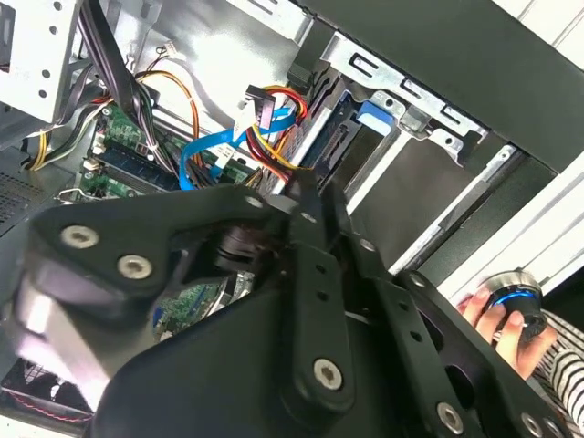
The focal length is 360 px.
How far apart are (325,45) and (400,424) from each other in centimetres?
13.4

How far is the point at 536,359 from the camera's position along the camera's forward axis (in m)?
0.425

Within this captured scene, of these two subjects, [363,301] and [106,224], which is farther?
[363,301]

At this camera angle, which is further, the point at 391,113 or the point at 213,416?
the point at 391,113

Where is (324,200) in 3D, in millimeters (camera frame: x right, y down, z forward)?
(14, -7, 152)

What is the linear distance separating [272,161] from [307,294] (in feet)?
0.351

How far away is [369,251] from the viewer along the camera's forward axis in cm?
12.4

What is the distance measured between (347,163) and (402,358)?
129mm

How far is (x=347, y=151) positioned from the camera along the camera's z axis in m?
0.187

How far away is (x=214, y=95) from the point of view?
1.060ft

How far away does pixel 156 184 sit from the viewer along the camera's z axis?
326 millimetres

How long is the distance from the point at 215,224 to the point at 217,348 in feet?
0.125

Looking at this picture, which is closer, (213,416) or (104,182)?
(213,416)

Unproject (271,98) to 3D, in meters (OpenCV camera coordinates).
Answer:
(-0.009, -0.060, 0.182)

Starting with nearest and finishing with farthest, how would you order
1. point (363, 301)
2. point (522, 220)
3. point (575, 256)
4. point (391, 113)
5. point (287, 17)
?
point (363, 301), point (287, 17), point (391, 113), point (522, 220), point (575, 256)

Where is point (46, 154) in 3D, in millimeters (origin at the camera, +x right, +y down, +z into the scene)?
(-227, -58, 334)

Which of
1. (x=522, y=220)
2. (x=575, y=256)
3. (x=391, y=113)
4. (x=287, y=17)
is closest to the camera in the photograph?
(x=287, y=17)

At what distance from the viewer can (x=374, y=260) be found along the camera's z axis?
12.1cm

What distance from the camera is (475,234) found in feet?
0.604

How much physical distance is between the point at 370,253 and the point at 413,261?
88mm

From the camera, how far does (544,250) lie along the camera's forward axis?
0.404 m

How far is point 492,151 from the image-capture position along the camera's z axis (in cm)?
16.6

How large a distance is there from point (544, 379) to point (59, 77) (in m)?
0.792
